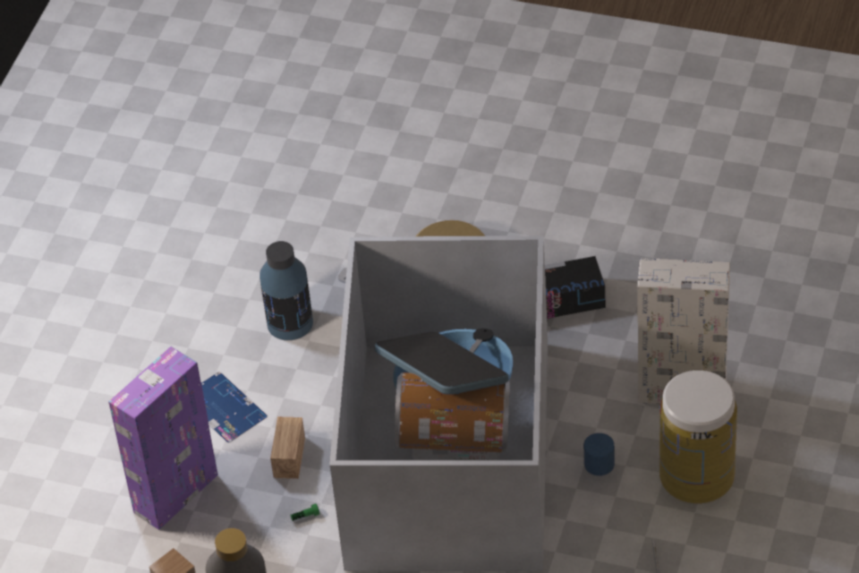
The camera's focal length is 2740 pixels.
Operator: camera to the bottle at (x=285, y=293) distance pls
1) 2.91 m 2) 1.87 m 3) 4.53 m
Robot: 1
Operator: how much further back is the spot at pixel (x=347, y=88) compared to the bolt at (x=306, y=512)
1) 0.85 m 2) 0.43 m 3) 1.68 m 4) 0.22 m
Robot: 2
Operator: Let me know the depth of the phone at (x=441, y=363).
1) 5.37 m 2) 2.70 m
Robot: 2
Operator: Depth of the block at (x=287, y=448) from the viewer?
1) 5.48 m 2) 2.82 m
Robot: 2
